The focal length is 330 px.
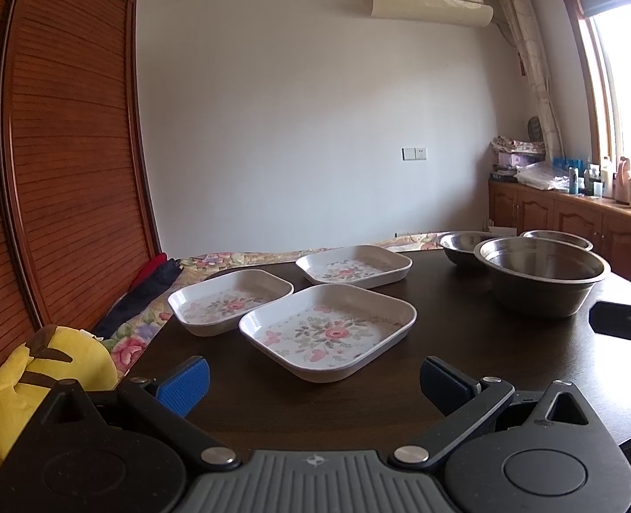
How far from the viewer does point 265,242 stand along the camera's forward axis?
7.507 ft

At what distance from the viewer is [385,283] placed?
431 millimetres

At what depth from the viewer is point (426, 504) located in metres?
0.041

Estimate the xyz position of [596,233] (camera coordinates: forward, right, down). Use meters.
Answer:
(1.117, 1.311, -0.147)

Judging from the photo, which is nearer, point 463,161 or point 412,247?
point 412,247

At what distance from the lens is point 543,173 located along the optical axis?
1.570 metres

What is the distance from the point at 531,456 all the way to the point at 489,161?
2513 mm

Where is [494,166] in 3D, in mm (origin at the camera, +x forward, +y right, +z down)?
(2074, 1291, -678)

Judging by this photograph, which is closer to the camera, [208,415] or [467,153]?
[208,415]

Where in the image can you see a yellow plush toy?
(28, 388)

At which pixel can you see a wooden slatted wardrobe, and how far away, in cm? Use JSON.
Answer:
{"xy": [50, 155], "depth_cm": 66.9}

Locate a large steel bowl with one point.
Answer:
(541, 274)

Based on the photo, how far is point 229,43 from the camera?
1.885 metres

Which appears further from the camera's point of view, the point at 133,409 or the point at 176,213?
the point at 176,213

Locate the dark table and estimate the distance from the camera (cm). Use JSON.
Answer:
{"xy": [468, 344], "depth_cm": 27.2}

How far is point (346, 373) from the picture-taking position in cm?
24.5

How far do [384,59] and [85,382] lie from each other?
233.9cm

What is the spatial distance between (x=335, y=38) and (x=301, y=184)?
3.552 ft

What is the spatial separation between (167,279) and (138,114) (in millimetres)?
724

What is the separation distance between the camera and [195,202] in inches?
86.69

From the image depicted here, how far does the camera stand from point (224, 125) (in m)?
2.055
